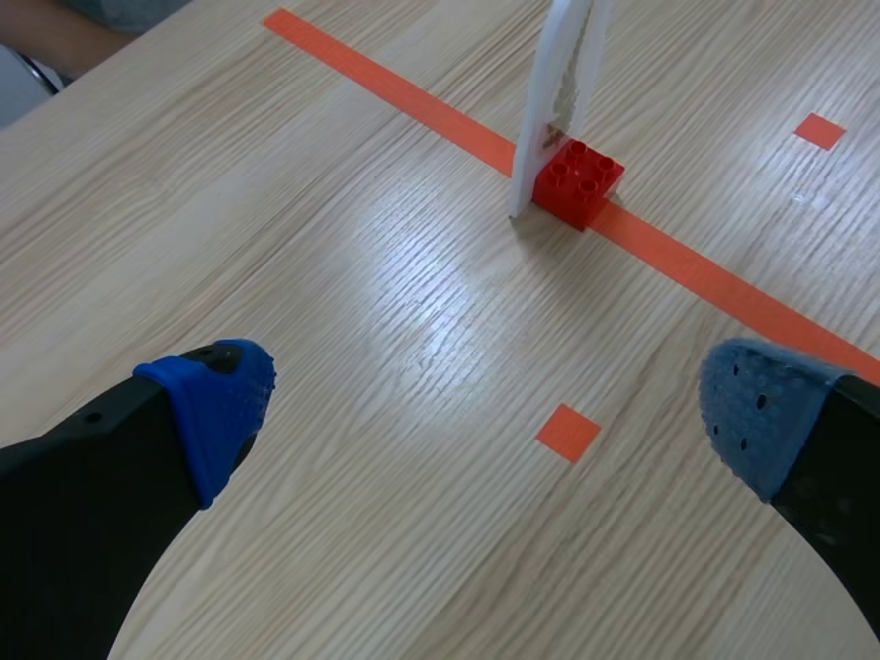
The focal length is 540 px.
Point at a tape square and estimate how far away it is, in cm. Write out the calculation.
Location: (567, 431)
Endpoints: (548, 420), (588, 446)
Size in pixels = √((588 − 548)² + (446 − 420)²) = 48 px
Actual size ≈ 2.0 cm
Depth = focal length × actual size / size in pixels = 540 × 2.0 / 48 = 22.5 cm
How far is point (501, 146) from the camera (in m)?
0.290
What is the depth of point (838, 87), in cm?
28.4
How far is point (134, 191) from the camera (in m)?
0.303
